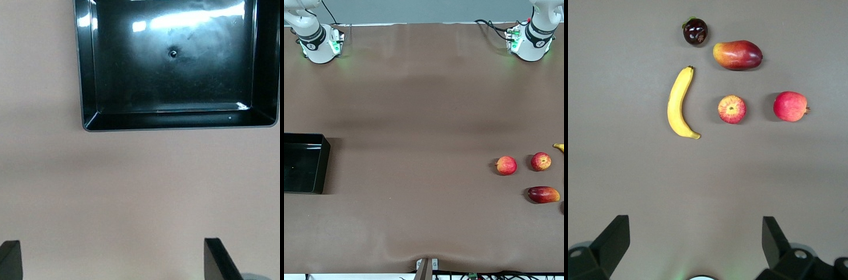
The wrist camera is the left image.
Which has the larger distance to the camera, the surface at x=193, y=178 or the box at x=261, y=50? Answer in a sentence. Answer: Between the surface at x=193, y=178 and the box at x=261, y=50, the one lying at greater depth is the surface at x=193, y=178.
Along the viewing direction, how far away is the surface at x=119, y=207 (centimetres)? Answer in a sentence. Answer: The camera sees the surface at x=119, y=207 at a depth of 66.7 centimetres.
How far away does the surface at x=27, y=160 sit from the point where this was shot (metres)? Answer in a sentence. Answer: The distance between the lens and the surface at x=27, y=160 is 0.644 metres.
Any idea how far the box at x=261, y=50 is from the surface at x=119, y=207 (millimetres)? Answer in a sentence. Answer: The 3D distance between the box at x=261, y=50 and the surface at x=119, y=207 comes to 416 millimetres.
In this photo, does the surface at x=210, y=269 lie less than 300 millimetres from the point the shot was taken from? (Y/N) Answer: Y
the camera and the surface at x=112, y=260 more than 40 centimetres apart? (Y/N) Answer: Y
